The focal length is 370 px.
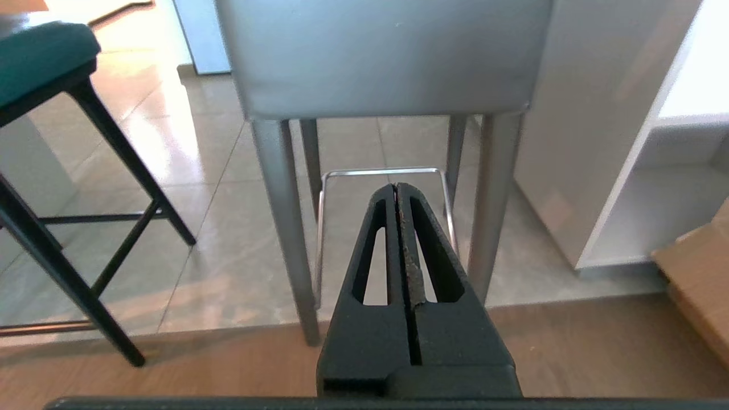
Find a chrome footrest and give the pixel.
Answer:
(379,171)

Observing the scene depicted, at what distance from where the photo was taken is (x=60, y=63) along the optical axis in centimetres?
61.5

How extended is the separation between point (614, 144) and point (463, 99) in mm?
377

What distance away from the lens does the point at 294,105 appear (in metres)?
0.47

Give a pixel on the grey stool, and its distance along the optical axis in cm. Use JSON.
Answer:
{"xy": [381, 57], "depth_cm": 42.6}

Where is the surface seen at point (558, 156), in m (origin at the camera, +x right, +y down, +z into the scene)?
(0.440, -0.115, 0.837)

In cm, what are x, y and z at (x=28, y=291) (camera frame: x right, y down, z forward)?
(-87.6, 22.0, 94.4)

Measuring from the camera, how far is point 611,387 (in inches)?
27.62

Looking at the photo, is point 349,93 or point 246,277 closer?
point 349,93

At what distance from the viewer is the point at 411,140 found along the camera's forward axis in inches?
57.79

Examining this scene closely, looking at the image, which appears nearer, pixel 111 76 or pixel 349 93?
pixel 349 93

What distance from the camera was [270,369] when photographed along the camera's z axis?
760mm

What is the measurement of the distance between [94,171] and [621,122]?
1634 millimetres

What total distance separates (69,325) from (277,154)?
614mm

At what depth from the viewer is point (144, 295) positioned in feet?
3.02

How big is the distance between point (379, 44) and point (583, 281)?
79.4 cm

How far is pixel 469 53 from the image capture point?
420 millimetres

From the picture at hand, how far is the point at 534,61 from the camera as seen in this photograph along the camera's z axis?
0.42m

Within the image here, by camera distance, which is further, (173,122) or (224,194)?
(173,122)
